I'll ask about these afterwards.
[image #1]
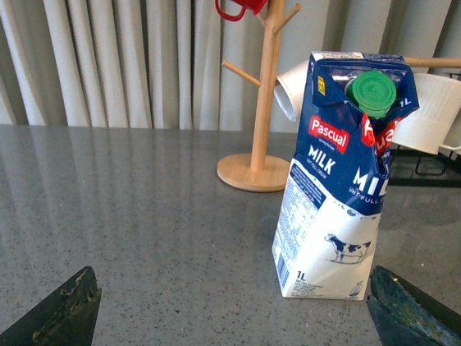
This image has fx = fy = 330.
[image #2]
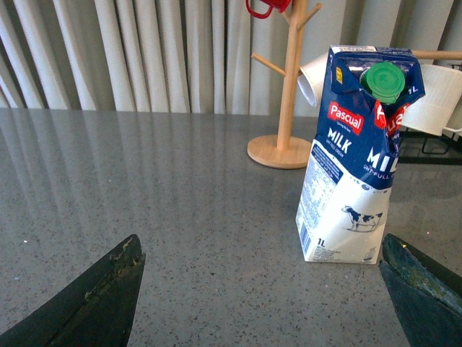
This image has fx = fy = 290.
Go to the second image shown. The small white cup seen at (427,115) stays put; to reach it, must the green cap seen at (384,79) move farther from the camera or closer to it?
farther
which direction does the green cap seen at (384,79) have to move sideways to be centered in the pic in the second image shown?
left
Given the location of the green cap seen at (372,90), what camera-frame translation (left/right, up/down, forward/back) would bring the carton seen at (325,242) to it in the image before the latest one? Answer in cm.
right 1.9, up 10.5 and back 3.3
